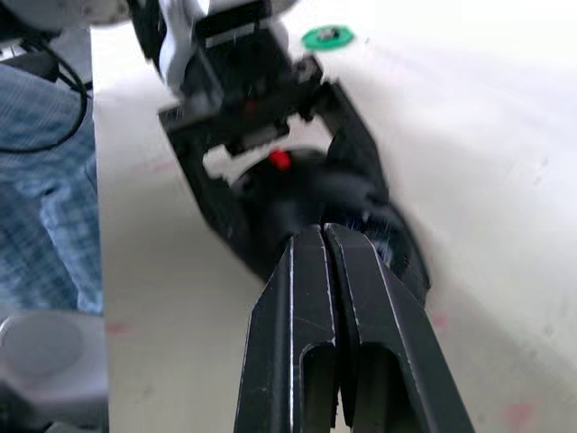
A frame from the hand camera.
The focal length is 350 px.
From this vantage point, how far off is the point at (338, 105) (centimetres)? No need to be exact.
Its depth is about 18 centimetres.
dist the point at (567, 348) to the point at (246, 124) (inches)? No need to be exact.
Around 6 inches.
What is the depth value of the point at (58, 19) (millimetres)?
Looks like 189 millimetres.
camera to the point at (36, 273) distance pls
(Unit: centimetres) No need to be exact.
Roughly 71 centimetres.
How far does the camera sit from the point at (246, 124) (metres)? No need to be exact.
That's 0.17 metres.
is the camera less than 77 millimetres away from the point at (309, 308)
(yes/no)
Yes
